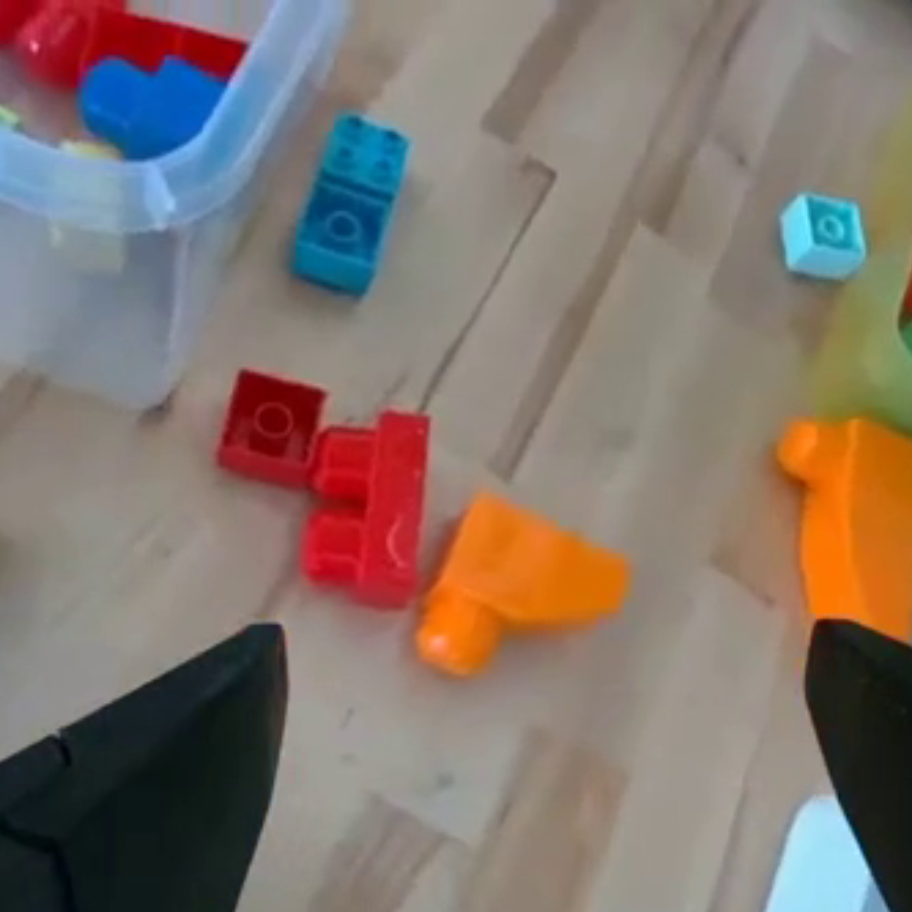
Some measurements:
Q1. Is it false or true that the orange block at pixel [529, 579] lies on the side of the red block at pixel [275, 406] opposite the right?
A1. false

Q2. If the orange block at pixel [529, 579] and the red block at pixel [275, 406] swapped places, on which side of the red block at pixel [275, 406] would the orange block at pixel [529, 579] then be in the image, right or left?
A2. left

Q3. Suppose the wrist-camera picture is spun 180 degrees. Of the orange block at pixel [529, 579] or the red block at pixel [275, 406], which ends up closer to the image's top?
A3. the orange block

